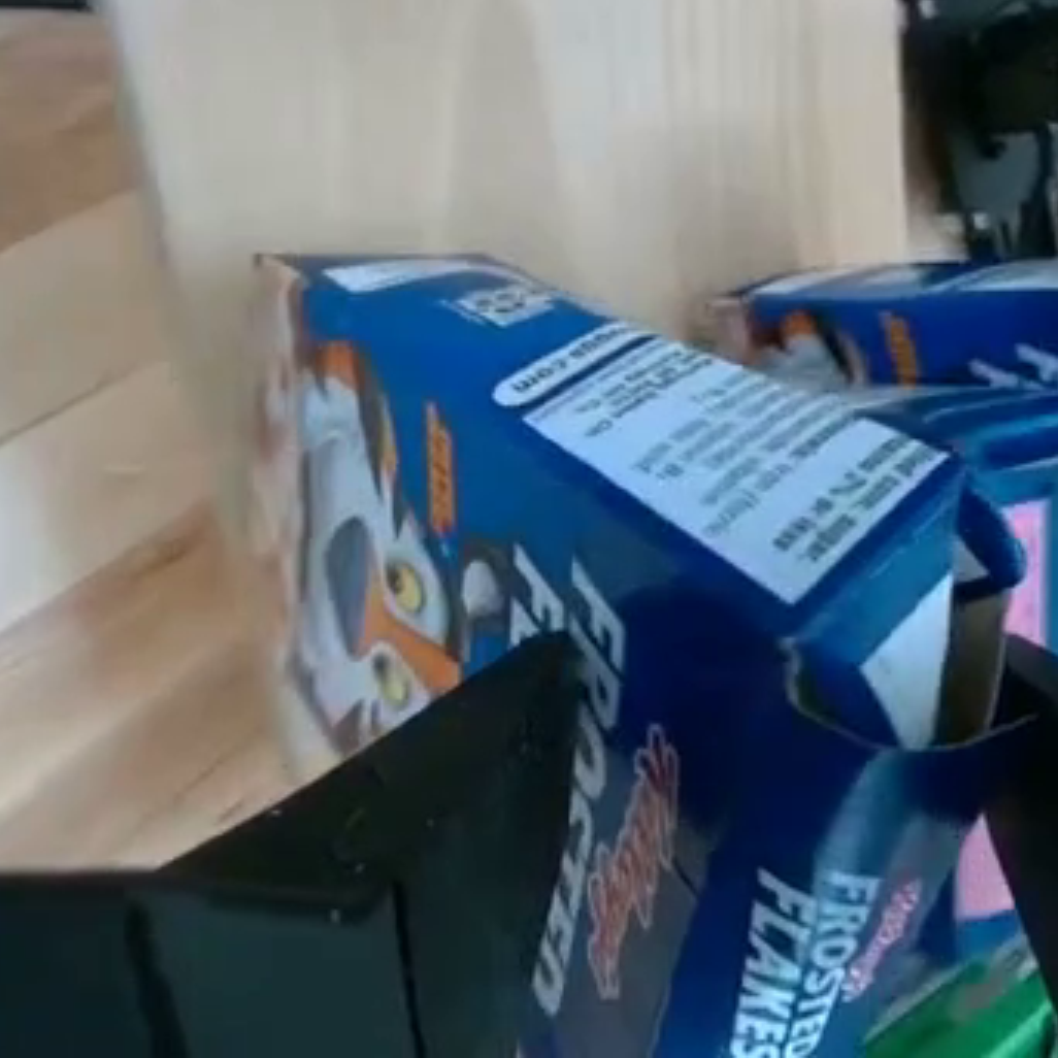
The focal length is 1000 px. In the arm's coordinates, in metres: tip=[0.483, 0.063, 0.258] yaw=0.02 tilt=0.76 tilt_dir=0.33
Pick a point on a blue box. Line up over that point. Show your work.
Blue box: at (604, 536)
Spot straight below the gripper: (123, 470)
Gap right in the picture ≈ -0.019 m, ignoring height (the point only appears right of the landing spot because of the viewpoint)
Gap up in the picture ≈ 0.017 m, ignoring height (the point only appears below the landing spot because of the viewpoint)
Picture right, in the arm's axes = (cos(yaw), sin(yaw)) = (cos(0.02), sin(0.02)) = (1.000, 0.020)
Picture up, in the arm's axes = (-sin(yaw), cos(yaw)) = (-0.020, 1.000)
Move = gap right × picture right + gap up × picture up = -0.019 × (1.000, 0.020) + 0.017 × (-0.020, 1.000) = (-0.019, 0.017) m
New position = tip + move = (0.483, 0.063) + (-0.019, 0.017) = (0.464, 0.080) m
Distance to move = √((-0.019)² + 0.017²) = 0.025 m
Lined up before moving (within 0.02 m)? 0.025 ≥ 0.02, so no
